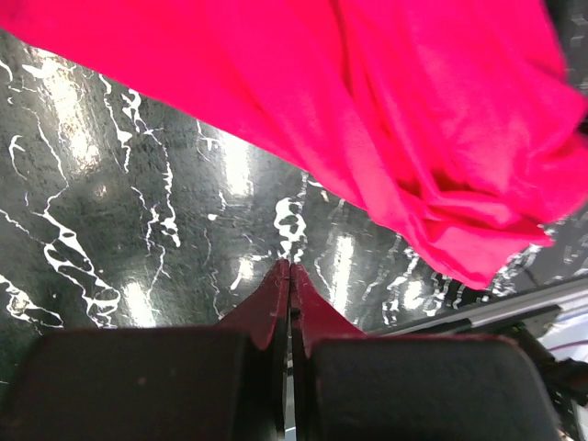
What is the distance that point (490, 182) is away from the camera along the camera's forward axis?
306 millimetres

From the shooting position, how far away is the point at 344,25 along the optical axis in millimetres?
212

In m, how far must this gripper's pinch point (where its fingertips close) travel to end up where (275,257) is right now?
0.165

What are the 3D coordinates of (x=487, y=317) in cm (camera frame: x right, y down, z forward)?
(26.9, 13.1, 49.7)

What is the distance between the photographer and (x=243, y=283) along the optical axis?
0.317m

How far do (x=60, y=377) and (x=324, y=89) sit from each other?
8.16 inches

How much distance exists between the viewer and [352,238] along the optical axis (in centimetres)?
32.9

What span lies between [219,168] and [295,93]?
76 millimetres

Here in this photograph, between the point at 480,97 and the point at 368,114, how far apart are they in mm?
90

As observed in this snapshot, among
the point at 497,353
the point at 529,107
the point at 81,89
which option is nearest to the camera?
the point at 497,353

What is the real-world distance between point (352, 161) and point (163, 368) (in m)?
0.221

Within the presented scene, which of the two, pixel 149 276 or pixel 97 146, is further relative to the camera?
pixel 149 276

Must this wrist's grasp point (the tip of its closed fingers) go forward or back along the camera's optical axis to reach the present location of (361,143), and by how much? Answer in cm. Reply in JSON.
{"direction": "forward", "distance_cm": 8.8}

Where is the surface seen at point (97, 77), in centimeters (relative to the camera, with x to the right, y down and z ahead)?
(-11.0, -8.1, 19.7)

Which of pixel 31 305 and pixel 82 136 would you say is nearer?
pixel 82 136

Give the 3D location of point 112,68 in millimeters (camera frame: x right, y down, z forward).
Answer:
(-99, -85, 193)

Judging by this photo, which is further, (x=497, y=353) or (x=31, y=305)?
(x=31, y=305)

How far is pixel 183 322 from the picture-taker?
322mm

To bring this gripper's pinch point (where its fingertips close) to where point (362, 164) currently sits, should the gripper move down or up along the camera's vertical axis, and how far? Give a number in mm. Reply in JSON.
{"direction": "up", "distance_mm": 60}

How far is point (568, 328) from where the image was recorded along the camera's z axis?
61.1 cm

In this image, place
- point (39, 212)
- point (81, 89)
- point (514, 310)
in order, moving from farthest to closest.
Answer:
point (514, 310) > point (39, 212) > point (81, 89)

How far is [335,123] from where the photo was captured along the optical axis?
0.227 metres

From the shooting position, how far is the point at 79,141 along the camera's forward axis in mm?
213

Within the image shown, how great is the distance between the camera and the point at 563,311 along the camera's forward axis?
56.7 cm

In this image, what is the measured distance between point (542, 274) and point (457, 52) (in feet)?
1.249

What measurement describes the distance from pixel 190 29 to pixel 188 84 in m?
0.029

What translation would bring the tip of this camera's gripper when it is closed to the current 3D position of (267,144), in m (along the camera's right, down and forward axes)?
(-0.016, -0.072, 0.090)
